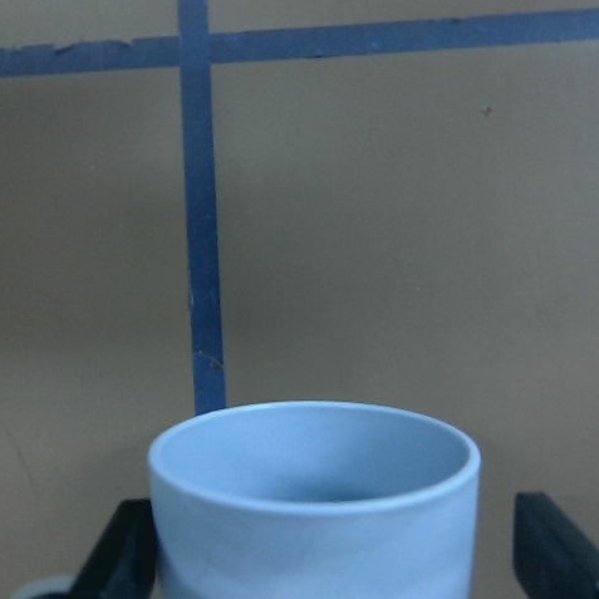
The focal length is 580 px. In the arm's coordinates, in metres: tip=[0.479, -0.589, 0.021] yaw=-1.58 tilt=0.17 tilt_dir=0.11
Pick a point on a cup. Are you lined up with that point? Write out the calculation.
Cup: pixel (363, 470)
Spot straight below the gripper: (329, 509)
Offset right in the picture: about 0.011 m
Offset up in the picture: about 0.008 m
Picture right, in the arm's axes = (cos(yaw), sin(yaw)) = (cos(-1.58), sin(-1.58)) = (-0.009, -1.000)
Picture up, in the arm's axes = (-sin(yaw), cos(yaw)) = (1.000, -0.009)
Move = offset right * picture right + offset up * picture up = 0.011 * (-0.009, -1.000) + 0.008 * (1.000, -0.009) = (0.008, -0.011) m
Goal = tip + move = (0.479, -0.589) + (0.008, -0.011) = (0.487, -0.600) m
Distance to move = sqrt(0.008^2 + (-0.011)^2) = 0.014 m
Lined up (within 0.02 m)? 0.014 < 0.02, so yes
